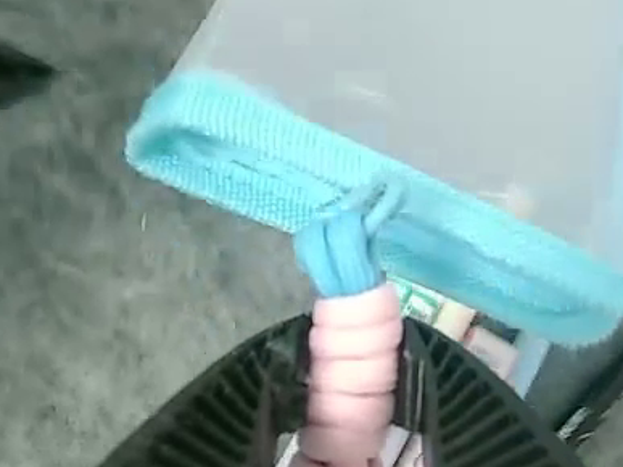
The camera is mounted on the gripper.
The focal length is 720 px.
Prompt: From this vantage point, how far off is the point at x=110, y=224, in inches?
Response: It's 8.8 in away.

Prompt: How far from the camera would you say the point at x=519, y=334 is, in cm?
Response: That's 23.1 cm.

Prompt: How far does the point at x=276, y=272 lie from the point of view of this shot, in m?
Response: It's roughly 0.228 m from the lens.

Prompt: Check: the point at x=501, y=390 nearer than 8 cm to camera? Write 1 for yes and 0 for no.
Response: 0

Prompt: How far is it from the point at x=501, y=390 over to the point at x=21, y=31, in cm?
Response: I get 18.5 cm.

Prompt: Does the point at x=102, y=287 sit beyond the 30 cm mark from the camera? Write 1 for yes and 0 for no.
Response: 0

